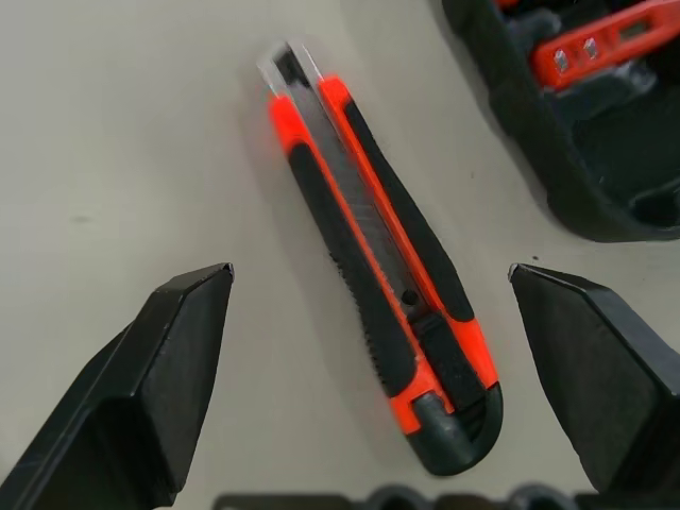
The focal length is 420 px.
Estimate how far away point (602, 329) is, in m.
0.069
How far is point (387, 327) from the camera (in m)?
0.137
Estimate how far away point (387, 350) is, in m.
0.137
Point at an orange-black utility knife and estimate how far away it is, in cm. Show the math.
Location: (432, 361)
Edges: (300, 44), (476, 463)
Apparent size = √((476 - 300)² + (463 - 44)²) = 454 px
Physical size ≈ 15.8 cm
Distance = focal length × physical size / apparent size = 420 × 15.8 / 454 = 14.6 cm
